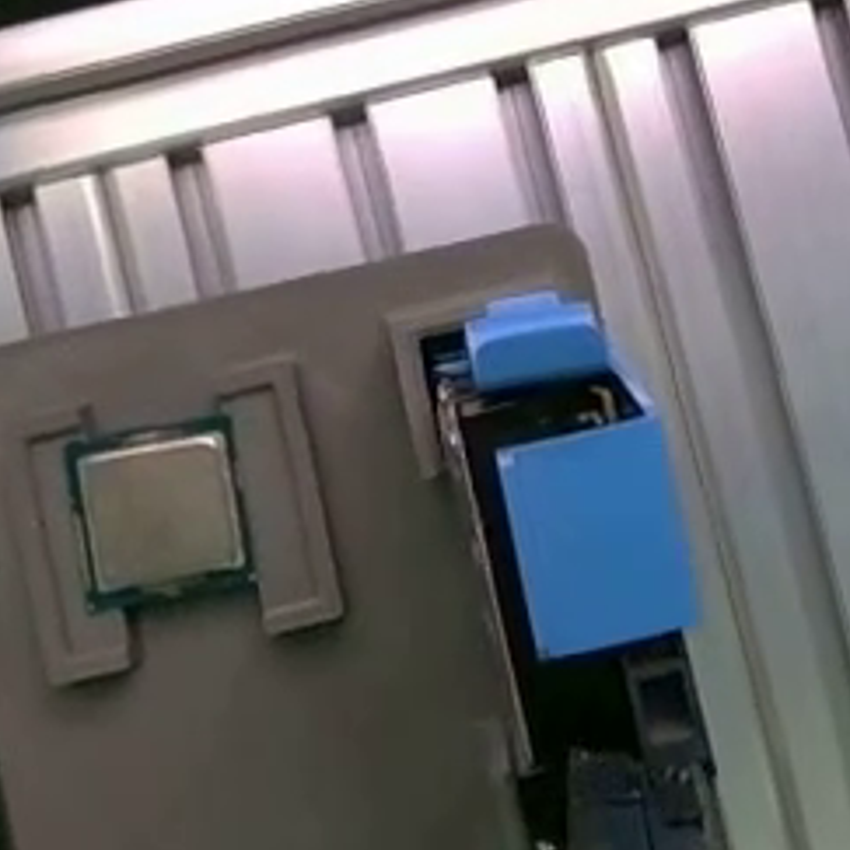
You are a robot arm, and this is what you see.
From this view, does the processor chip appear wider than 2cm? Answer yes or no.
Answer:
Yes
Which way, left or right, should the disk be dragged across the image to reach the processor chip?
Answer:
Left
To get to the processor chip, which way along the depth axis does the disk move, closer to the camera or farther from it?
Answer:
Farther
